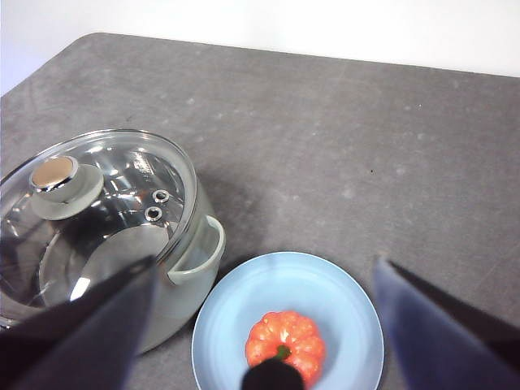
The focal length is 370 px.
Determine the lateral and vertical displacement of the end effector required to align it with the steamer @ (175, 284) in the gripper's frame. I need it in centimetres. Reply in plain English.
8.7 centimetres to the left and 13.6 centimetres down, roughly.
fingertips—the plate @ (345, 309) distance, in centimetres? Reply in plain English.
About 31.3 centimetres from the plate @ (345, 309).
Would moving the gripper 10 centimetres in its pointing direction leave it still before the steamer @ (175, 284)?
Yes
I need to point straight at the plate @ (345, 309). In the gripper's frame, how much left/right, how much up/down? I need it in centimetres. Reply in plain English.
Aligning the claw with the plate @ (345, 309) in the gripper's frame takes 9.0 centimetres to the right and 19.9 centimetres down.
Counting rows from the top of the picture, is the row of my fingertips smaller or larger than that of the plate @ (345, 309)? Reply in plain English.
The row number is smaller for the fingertips.
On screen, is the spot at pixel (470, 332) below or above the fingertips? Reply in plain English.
The spot at pixel (470, 332) appears below the fingertips in the 2D image.
